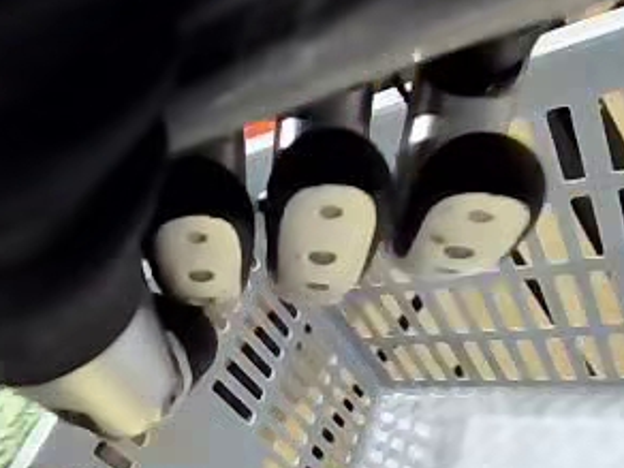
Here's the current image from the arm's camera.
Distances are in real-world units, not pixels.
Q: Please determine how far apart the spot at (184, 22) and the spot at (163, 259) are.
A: 4.8 cm
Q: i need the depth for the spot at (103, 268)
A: 7.1 cm
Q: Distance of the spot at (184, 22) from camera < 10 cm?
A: Yes
